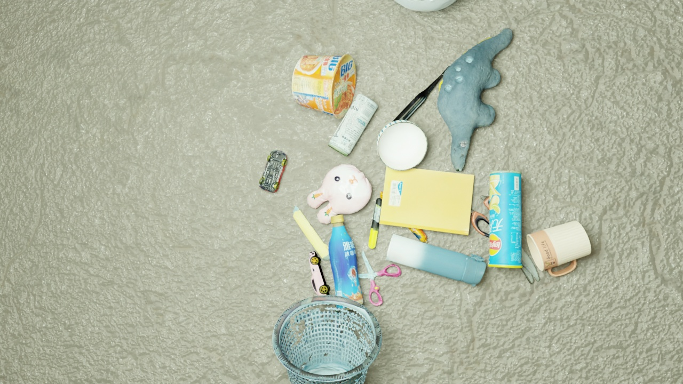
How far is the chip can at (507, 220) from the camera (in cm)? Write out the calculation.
Opposite edges: (505, 171), (505, 267)
Actual size parallel to the image plane ≈ 21.1 cm
Apparent size = 267 - 171 = 96 px
Focal length ≈ 490 px
Depth = focal length * actual size / apparent size = 490 * 21.1 / 96 = 107.7 cm
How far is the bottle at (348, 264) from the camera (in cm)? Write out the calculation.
Opposite edges: (337, 214), (349, 298)
Actual size parallel to the image plane ≈ 20.0 cm
Apparent size = sqrt((349 - 337)^2 + (298 - 214)^2) = 85 px
Depth = focal length * actual size / apparent size = 490 * 20.0 / 85 = 115.3 cm
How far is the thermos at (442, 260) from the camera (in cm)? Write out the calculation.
Opposite edges: (388, 245), (484, 273)
Actual size parallel to the image plane ≈ 22.7 cm
Apparent size = sqrt((484 - 388)^2 + (273 - 245)^2) = 100 px
Depth = focal length * actual size / apparent size = 490 * 22.7 / 100 = 111.2 cm
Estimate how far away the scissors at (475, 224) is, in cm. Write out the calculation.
Opposite edges: (482, 196), (540, 280)
Actual size parallel to the image plane ≈ 23.1 cm
Apparent size = sqrt((540 - 482)^2 + (280 - 196)^2) = 102 px
Depth = focal length * actual size / apparent size = 490 * 23.1 / 102 = 111.0 cm
